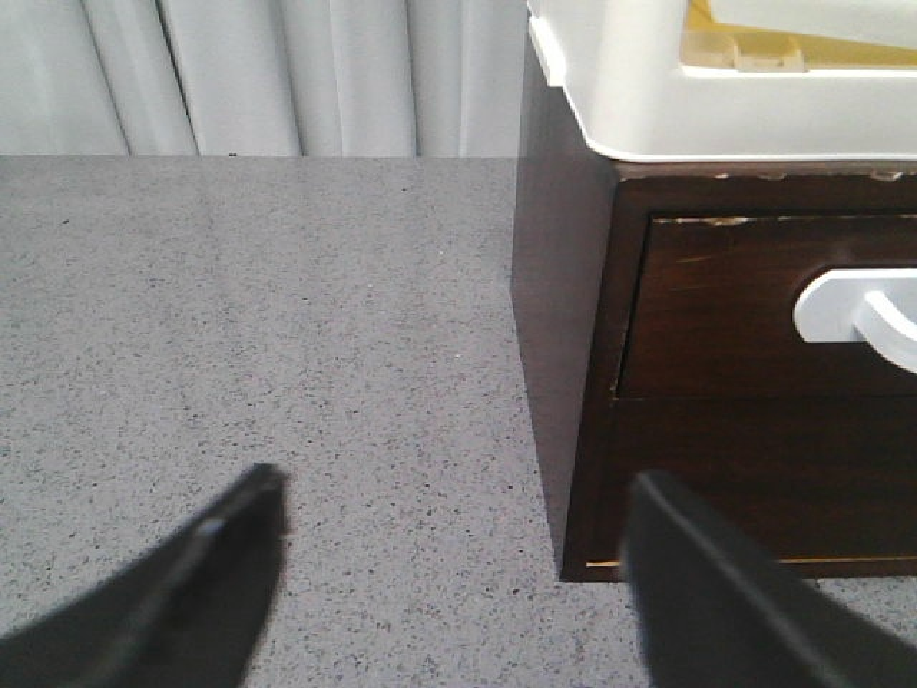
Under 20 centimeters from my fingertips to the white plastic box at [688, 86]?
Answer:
yep
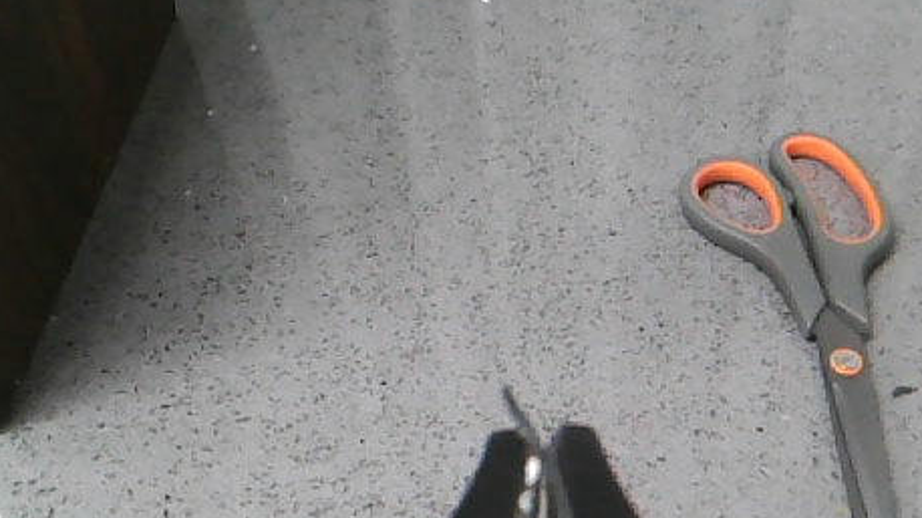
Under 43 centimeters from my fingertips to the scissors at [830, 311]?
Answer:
yep
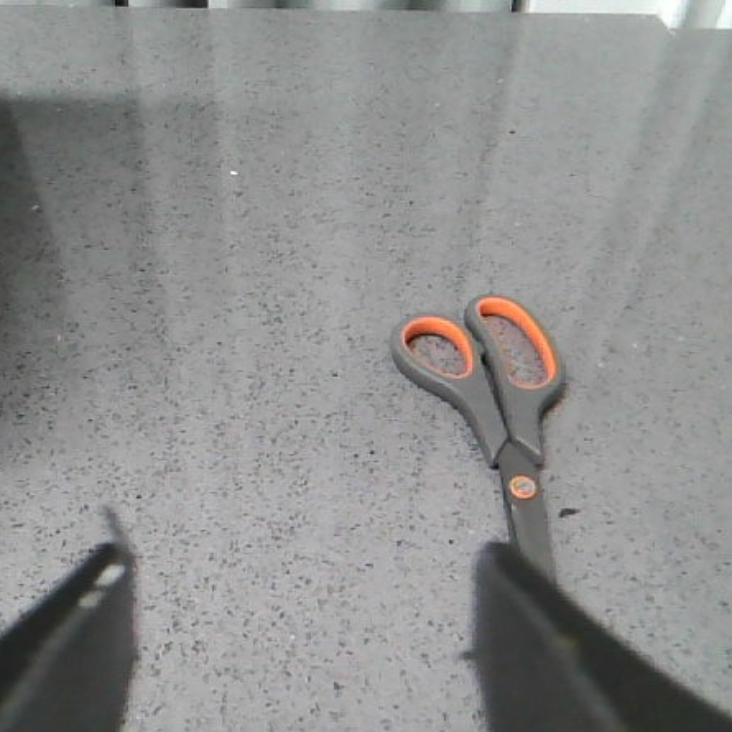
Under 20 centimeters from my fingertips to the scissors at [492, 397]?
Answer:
nope
